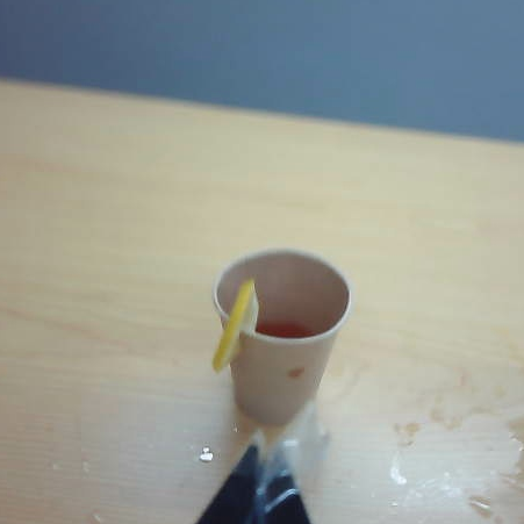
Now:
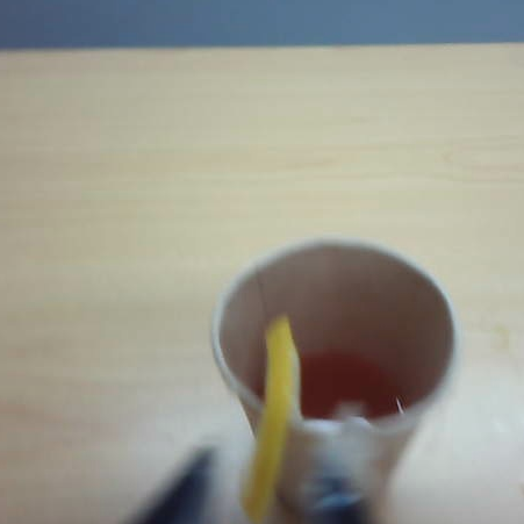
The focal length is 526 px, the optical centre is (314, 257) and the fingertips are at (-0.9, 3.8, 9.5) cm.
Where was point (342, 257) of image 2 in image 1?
[298, 261]
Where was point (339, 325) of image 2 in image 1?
[293, 303]
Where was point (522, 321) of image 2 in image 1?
[427, 332]
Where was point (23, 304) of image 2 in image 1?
[92, 268]
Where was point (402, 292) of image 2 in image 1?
[328, 284]
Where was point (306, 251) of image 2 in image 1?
[277, 254]
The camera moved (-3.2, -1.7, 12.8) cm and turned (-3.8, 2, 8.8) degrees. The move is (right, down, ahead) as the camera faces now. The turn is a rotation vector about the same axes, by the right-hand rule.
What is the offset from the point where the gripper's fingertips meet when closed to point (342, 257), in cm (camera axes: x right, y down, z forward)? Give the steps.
In image 1: (298, 261)
Lens distortion: small
With the camera's turn undone = (298, 261) rotated by (3.8, -2, -8.8) degrees = (278, 230)
Disparity in x = 278 − 342 = -64 px
Pixels from centre = 278 − 314 = -36 px
Depth = (focal length × move right − pixels from centre × move ahead) ÷ disparity = (526 × (-3.2) − (-36) × 12.8) ÷ (-64) = (-1683.2 − (-460.8)) ÷ (-64) = -1222.4 ÷ (-64) = 19.1 cm
Right of the camera = (x − centre x) × depth ÷ focal length = (342 − 314) × 19.1 ÷ 526 = 1.0 cm
Down from the camera = (y − centre y) × depth ÷ focal length = (257 − 257) × 19.1 ÷ 526 = 0.0 cm
Offset = (right, down, depth) − fingertips = (1.0, 0.0, 19.1) − (-0.9, 3.8, 9.5) = (1.9, -3.8, 9.6) cm
Would the fingertips close on that exact spot? no
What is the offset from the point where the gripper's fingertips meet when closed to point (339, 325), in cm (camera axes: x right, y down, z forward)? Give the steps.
In image 1: (293, 303)
Lens distortion: small
With the camera's turn undone = (293, 303) rotated by (3.8, -2, -8.8) degrees = (279, 272)
Disparity in x = 279 − 339 = -60 px
Pixels from centre = 279 − 314 = -35 px
Depth = (focal length × move right − pixels from centre × move ahead) ÷ disparity = (526 × (-3.2) − (-35) × 12.8) ÷ (-60) = (-1683.2 − (-448)) ÷ (-60) = -1235.2 ÷ (-60) = 20.6 cm
Right of the camera = (x − centre x) × depth ÷ focal length = (339 − 314) × 20.6 ÷ 526 = 1.0 cm
Down from the camera = (y − centre y) × depth ÷ focal length = (325 − 257) × 20.6 ÷ 526 = 2.7 cm
Offset = (right, down, depth) − fingertips = (1.0, 2.7, 20.6) − (-0.9, 3.8, 9.5) = (1.9, -1.1, 11.1) cm
Would the fingertips close on that exact spot? no
